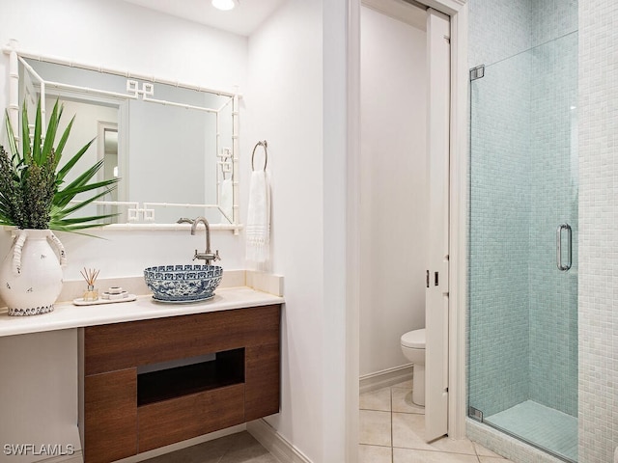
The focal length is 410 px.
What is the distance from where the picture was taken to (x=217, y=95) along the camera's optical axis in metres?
2.33

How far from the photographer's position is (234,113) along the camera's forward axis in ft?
7.77

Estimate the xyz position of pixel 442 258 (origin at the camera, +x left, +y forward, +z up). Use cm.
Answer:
(-71, 220, -14)

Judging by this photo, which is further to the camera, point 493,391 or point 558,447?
point 493,391

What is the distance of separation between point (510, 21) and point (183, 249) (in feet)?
7.68

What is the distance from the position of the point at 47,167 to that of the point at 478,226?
2.09 meters

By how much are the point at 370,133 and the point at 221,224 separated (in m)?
1.23

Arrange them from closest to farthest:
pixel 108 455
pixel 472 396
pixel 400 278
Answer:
pixel 108 455 → pixel 472 396 → pixel 400 278

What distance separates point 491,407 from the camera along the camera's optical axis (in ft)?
7.49

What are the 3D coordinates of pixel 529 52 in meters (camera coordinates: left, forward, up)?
(-1.22, 2.27, 0.99)

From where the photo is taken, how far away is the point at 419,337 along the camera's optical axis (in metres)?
2.68

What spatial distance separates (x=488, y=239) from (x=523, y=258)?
10.3 inches

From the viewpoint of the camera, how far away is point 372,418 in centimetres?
249

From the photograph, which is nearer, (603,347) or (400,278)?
(603,347)

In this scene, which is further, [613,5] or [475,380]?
[475,380]

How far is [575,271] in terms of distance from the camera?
83.4 inches

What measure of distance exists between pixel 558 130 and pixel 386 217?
1169mm

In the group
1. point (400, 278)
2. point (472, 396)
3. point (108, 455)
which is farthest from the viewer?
point (400, 278)

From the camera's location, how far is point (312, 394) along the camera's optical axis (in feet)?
6.01

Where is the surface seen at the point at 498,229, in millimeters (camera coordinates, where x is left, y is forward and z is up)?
(-1072, 2328, 14)

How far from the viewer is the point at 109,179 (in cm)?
202

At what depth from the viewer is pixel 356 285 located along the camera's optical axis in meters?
1.85

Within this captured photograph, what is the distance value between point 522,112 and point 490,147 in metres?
0.29
